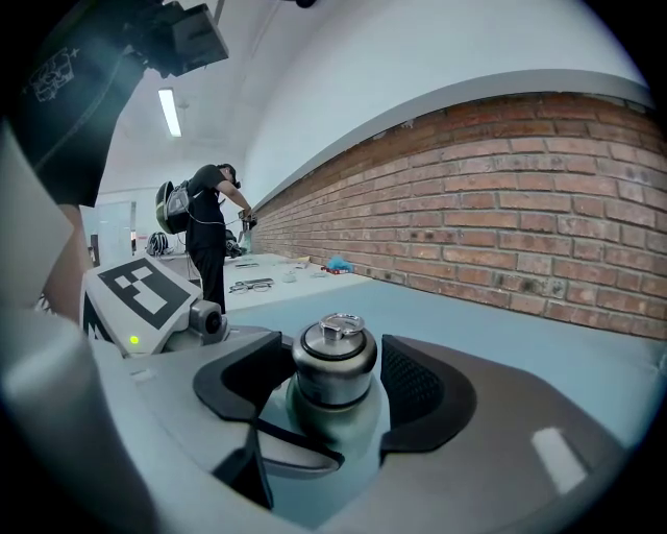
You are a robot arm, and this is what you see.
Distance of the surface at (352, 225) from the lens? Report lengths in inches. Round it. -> 31 inches
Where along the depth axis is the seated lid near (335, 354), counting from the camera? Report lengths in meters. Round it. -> 0.07 meters
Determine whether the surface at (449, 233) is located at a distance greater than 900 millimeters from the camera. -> No
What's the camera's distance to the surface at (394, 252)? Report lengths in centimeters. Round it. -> 62 centimeters
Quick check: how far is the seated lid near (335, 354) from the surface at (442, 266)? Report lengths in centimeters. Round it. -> 55 centimeters
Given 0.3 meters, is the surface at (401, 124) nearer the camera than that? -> No
